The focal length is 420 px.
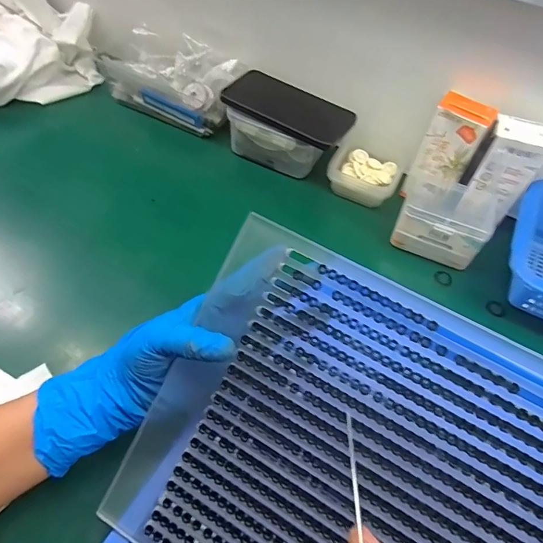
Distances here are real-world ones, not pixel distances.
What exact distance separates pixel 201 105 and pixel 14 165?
0.261 meters

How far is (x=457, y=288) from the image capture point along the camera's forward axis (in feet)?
1.491

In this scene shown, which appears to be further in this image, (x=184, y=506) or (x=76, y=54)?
(x=76, y=54)

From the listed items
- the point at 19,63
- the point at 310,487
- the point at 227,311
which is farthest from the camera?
the point at 19,63

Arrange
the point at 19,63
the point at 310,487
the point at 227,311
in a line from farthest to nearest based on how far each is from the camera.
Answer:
the point at 19,63
the point at 227,311
the point at 310,487

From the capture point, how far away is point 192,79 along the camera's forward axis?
1.877ft

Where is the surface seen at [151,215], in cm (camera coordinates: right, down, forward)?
(-18.4, -8.8, 64.3)

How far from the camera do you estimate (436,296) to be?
45.3 centimetres

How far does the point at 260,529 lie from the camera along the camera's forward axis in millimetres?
263

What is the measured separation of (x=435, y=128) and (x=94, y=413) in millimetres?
417

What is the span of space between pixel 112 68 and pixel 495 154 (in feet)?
1.629

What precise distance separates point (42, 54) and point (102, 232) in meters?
0.257

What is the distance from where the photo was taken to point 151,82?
53.4cm

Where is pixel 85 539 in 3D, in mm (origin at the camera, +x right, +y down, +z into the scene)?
(-136, 195, 317)

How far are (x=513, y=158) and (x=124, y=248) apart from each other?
1.731 feet

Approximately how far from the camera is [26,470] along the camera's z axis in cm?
29.2

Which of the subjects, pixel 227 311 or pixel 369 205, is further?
pixel 369 205

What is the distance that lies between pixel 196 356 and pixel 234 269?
0.062m

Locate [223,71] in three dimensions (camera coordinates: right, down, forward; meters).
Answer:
(-0.063, -0.261, 0.534)

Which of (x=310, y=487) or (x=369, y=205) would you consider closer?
(x=310, y=487)

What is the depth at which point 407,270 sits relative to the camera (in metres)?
0.472

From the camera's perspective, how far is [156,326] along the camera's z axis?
0.284 m

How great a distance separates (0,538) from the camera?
1.028 feet
